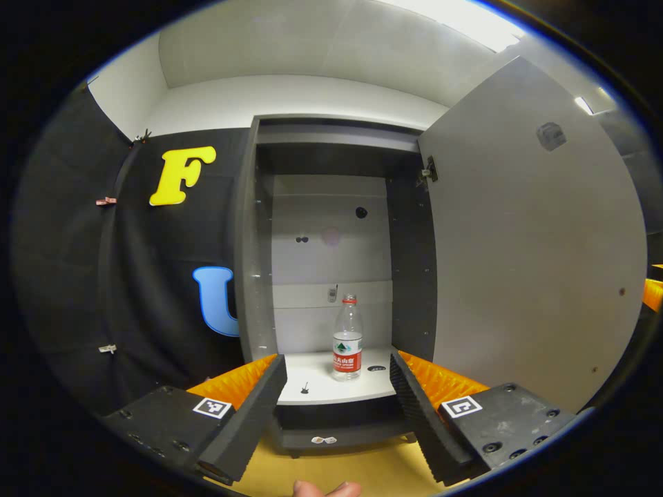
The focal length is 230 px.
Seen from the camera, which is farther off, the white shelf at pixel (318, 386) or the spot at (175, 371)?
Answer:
The spot at (175, 371) is deeper.
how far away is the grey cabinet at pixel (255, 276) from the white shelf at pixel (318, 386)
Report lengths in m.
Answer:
Around 0.292 metres, point to point.
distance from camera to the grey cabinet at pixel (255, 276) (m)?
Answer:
Approximately 0.388 metres.
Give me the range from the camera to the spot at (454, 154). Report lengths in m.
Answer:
Roughly 0.305 metres from the viewpoint.
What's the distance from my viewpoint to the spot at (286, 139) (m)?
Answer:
It's roughly 0.371 metres from the lens.
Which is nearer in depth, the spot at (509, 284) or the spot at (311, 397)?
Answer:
The spot at (509, 284) is nearer.
